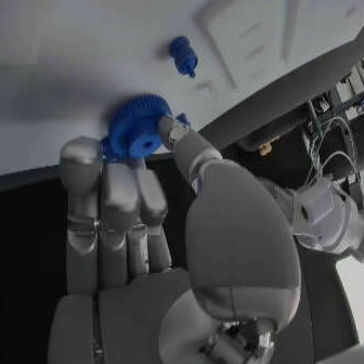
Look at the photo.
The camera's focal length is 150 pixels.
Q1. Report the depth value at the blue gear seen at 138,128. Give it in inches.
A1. Roughly 4.3 in.

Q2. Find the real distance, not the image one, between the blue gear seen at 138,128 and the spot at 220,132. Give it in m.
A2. Roughly 0.285 m.

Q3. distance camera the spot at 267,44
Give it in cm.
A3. Roughly 9.1 cm.

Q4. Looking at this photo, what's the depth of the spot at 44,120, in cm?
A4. Roughly 6.9 cm.

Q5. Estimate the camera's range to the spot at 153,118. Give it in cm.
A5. Roughly 11.4 cm.

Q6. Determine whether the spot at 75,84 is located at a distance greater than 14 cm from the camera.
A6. No.

